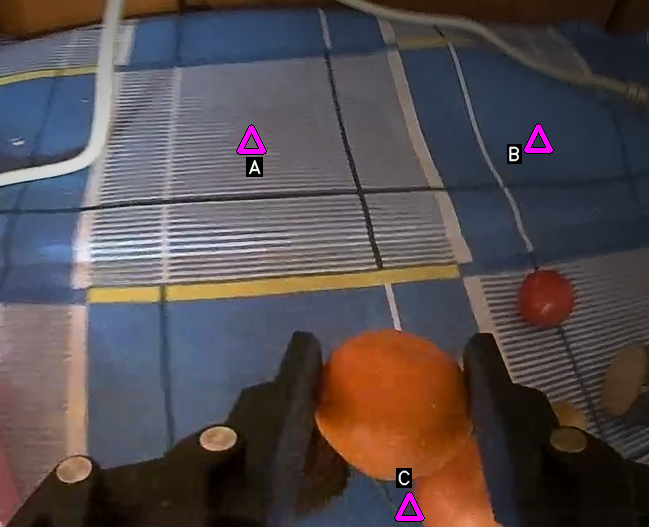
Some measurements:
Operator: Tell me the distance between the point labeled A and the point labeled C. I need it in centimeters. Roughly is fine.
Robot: 18 cm
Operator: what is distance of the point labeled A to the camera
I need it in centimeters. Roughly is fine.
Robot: 24 cm
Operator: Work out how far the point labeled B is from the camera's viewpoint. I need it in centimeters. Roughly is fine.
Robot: 26 cm
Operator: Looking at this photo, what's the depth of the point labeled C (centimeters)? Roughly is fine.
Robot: 16 cm
